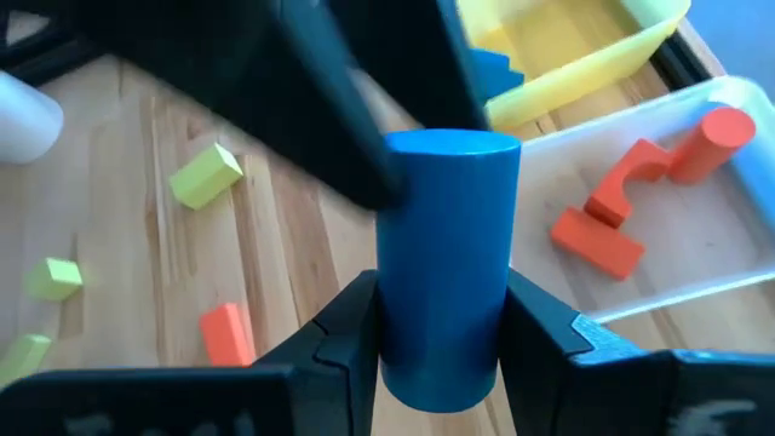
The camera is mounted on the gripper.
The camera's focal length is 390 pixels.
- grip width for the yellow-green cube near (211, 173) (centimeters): 3.9
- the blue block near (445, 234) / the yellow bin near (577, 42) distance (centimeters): 36.6
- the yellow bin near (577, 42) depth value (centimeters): 35.9
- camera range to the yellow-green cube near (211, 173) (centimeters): 37.7
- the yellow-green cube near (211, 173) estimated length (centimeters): 6.8
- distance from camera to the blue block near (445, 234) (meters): 0.075
